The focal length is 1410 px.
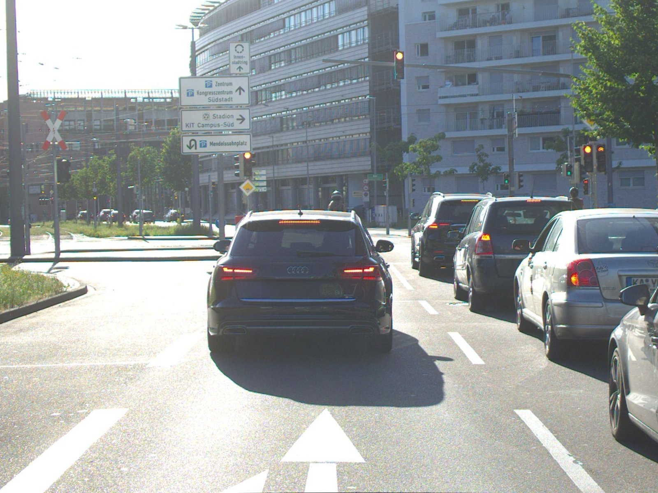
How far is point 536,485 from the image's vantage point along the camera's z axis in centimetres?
762

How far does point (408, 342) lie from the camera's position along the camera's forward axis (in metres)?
15.0

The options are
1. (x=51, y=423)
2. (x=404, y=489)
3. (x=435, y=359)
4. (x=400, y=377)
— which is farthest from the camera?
(x=435, y=359)

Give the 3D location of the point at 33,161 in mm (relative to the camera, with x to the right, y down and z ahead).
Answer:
(-9397, -2692, 44968)

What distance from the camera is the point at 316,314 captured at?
1294 centimetres

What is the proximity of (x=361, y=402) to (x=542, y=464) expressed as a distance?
2.55m

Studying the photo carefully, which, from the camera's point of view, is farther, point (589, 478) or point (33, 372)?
point (33, 372)

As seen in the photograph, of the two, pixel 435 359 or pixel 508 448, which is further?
pixel 435 359

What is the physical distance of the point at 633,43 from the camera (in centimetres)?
3097

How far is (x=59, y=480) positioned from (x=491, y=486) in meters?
2.34

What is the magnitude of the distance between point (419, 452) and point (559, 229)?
728 centimetres

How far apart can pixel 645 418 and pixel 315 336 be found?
17.3ft

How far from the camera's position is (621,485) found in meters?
7.59

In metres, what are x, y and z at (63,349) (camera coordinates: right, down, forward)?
(-2.75, 1.07, 14.69)

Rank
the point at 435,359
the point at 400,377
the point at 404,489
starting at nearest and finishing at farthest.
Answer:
the point at 404,489
the point at 400,377
the point at 435,359

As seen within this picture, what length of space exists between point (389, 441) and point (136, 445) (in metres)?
1.58

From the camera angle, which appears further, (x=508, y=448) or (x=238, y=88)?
(x=238, y=88)

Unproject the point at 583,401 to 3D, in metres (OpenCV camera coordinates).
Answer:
(1.96, 1.18, 10.81)

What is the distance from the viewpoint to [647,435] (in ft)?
29.2

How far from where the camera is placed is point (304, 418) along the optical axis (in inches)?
382

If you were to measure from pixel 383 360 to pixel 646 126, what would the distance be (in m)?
19.4

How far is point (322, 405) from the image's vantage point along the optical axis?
10.5 m

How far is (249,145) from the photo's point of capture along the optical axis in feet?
130
